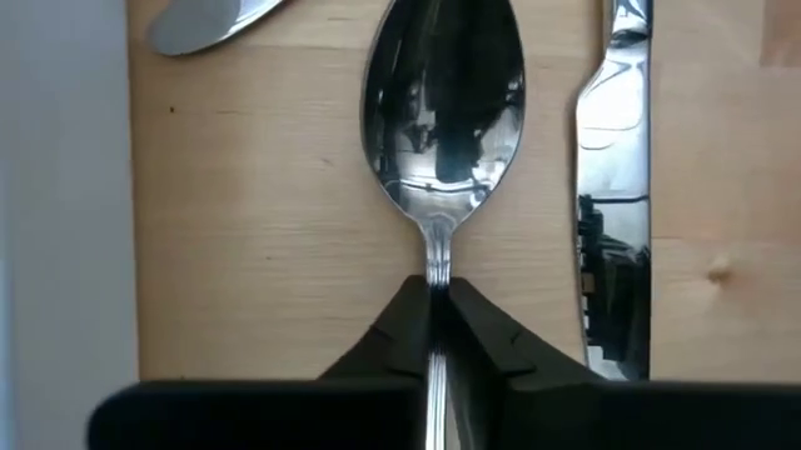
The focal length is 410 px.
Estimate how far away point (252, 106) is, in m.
0.10
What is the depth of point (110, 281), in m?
0.10
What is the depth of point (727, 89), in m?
0.10
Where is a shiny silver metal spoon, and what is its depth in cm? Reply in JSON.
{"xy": [441, 114], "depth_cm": 9.5}
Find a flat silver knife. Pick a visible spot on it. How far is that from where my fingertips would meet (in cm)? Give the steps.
Where the fingertips would meet: at (439, 295), depth ≈ 10.9 cm
Flat silver knife: at (613, 188), depth ≈ 10.5 cm
Forward = object depth - fingertip depth = 10.5 - 10.9 = -0.4 cm
Right of the fingertips ≈ 4.5 cm
Down from the fingertips ≈ -2.8 cm
Total distance = √(forward² + right² + down²) = √((-0.4)² + 4.5² + (-2.8)²) = 5.3 cm
